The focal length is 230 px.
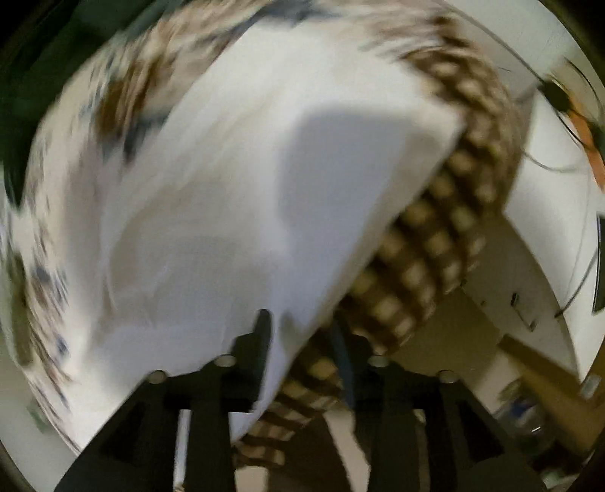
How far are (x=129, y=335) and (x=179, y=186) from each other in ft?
0.55

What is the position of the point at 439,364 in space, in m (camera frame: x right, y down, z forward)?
(0.339, 0.267, 0.451)

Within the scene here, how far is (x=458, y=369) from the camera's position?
1.457 feet

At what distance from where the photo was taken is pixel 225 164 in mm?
175

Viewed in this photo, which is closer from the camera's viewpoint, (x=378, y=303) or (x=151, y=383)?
(x=151, y=383)

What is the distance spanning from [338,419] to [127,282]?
1.821 feet

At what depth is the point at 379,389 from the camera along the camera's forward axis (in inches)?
2.55

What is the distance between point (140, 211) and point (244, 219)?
115 mm

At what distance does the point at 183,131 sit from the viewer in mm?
178

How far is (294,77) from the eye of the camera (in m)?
0.16

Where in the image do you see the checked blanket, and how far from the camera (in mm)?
[434, 242], 149 mm

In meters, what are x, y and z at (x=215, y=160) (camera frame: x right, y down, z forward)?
(-0.073, -0.080, 0.176)

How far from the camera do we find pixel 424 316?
170 mm

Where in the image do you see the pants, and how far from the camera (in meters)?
(235, 211), 0.177 meters

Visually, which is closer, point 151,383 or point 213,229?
point 151,383

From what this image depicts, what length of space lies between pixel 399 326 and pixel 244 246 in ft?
0.44

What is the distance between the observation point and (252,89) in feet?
0.54

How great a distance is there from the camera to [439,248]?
15.0 cm

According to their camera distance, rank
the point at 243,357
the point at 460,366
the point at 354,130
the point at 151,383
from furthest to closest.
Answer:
the point at 460,366 > the point at 354,130 > the point at 243,357 > the point at 151,383
